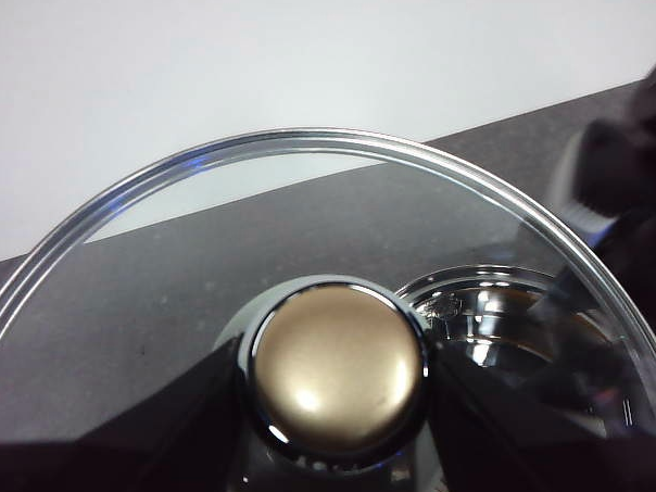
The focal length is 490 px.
<question>Tell me by how much the spot at pixel (492, 45) is farther from the camera than the spot at pixel (479, 311). Answer in m.</question>
<answer>0.387 meters more distance.</answer>
<question>Say how far the spot at pixel (472, 395) is from the spot at pixel (613, 77). Answer in m.</question>
<answer>That's roughly 1.078 meters.</answer>
<question>The spot at pixel (314, 171) — depth? Answer in m.</question>
<answer>Approximately 0.881 meters.</answer>
<question>Which is closer: the spot at pixel (524, 108), the spot at pixel (472, 395)?</question>
<answer>The spot at pixel (472, 395) sits closer.</answer>
<question>Which is nearest the camera out of the spot at pixel (457, 12) and the spot at pixel (613, 77)?</question>
<answer>The spot at pixel (457, 12) is the nearer one.</answer>
